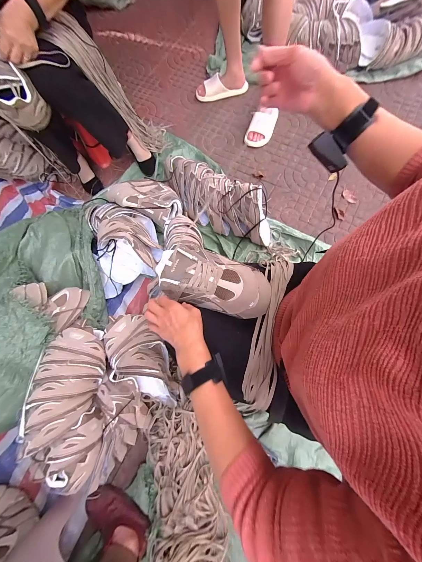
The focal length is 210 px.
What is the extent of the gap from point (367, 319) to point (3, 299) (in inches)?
31.52

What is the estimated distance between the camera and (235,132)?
1058 millimetres

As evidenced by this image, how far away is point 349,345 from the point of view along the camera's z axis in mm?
186

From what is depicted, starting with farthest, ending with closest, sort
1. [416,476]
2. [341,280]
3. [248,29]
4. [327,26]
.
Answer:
[248,29] → [327,26] → [341,280] → [416,476]

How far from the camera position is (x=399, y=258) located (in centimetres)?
18.4

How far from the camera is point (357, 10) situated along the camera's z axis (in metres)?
0.974

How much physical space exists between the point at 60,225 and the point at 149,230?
309 mm

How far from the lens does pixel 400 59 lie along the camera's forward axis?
100.3 centimetres

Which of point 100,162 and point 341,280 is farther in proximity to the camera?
point 100,162

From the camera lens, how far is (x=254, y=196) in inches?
30.57

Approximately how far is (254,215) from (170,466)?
35.59 inches

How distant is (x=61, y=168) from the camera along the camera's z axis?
38.85 inches

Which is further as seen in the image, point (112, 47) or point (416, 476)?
point (112, 47)

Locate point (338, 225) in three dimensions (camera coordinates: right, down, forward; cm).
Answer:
(55.1, -24.1, 88.4)

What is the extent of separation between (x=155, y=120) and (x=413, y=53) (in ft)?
4.328

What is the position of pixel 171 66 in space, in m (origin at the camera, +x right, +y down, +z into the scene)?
(-0.228, -1.255, 1.183)

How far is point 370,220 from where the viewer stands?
0.230 metres

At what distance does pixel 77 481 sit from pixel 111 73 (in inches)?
51.52

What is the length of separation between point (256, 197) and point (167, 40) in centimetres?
128.0

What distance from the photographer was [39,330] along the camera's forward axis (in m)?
0.570

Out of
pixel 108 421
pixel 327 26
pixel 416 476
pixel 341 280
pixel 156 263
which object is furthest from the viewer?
pixel 327 26

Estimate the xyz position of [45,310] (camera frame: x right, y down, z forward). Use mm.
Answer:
(-511, 91, 637)
